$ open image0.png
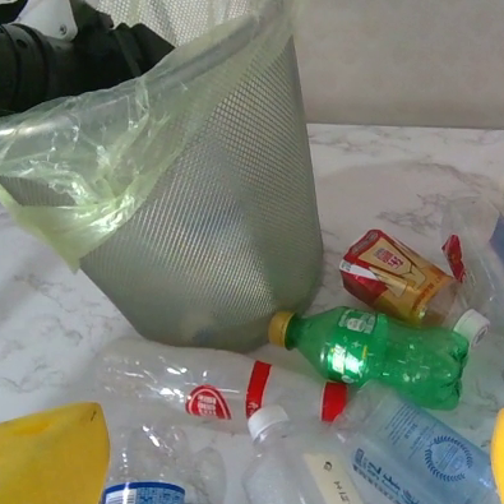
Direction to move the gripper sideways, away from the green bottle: left.
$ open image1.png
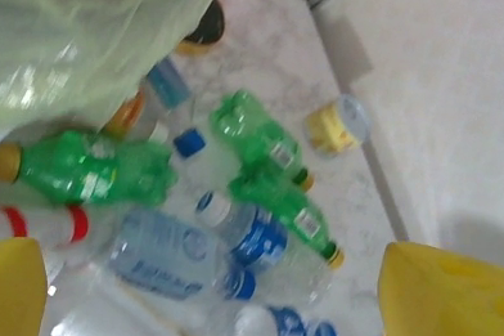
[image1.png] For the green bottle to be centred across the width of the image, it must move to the right.
